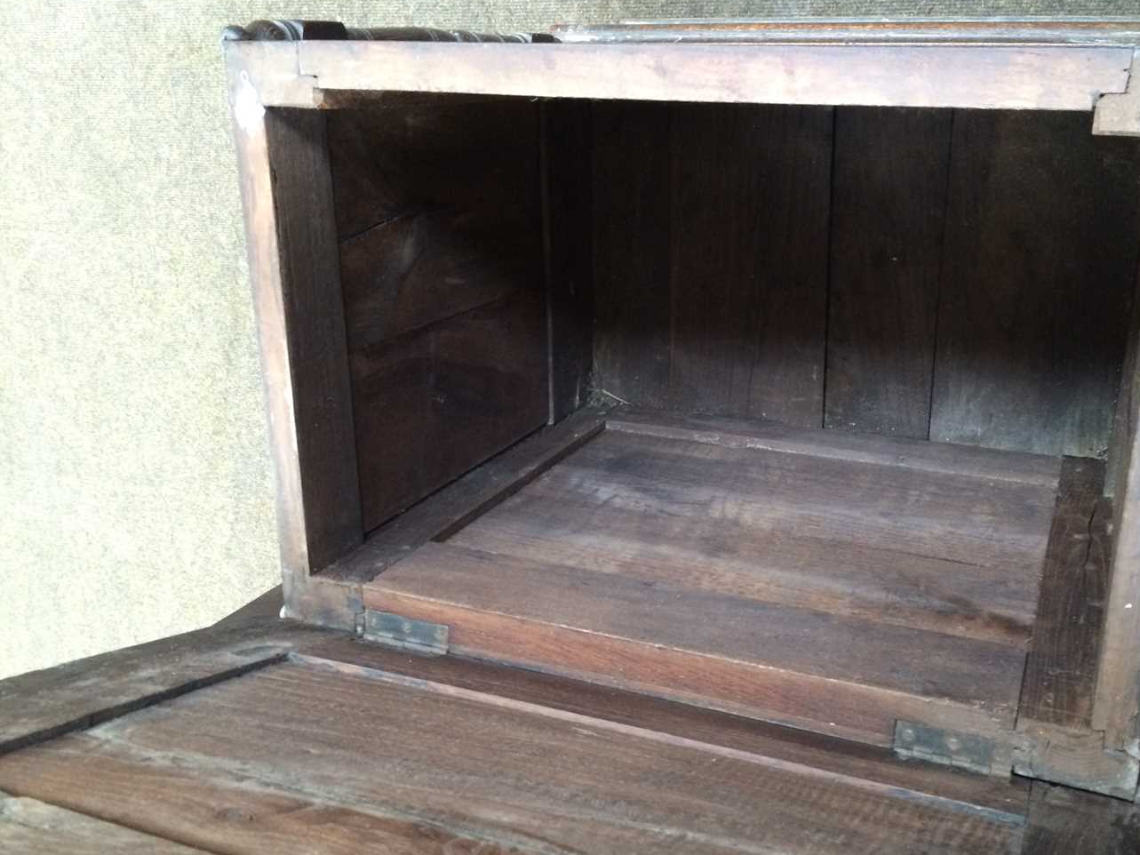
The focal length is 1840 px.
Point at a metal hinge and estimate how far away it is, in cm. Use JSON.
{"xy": [943, 746], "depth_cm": 106.4}
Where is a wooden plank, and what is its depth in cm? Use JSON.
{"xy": [733, 74], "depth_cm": 99.0}
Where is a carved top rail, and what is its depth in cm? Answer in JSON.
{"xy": [847, 34], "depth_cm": 121.2}
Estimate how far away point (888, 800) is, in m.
1.015
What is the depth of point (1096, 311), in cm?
142.9
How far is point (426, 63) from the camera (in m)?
1.061
